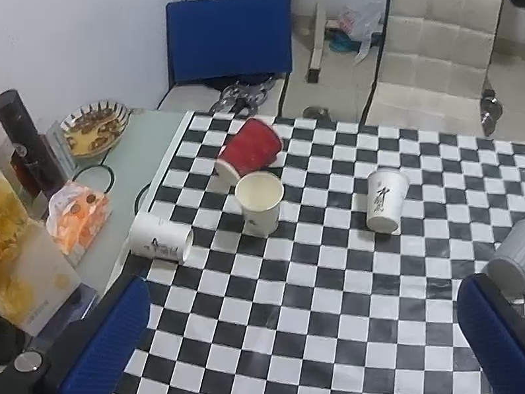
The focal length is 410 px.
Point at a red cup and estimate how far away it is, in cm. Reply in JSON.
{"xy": [256, 143], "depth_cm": 72.3}
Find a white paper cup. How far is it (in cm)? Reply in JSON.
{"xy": [259, 191], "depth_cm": 62.1}
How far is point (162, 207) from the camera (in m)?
0.695
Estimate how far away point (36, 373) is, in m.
0.068
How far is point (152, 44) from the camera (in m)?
1.252
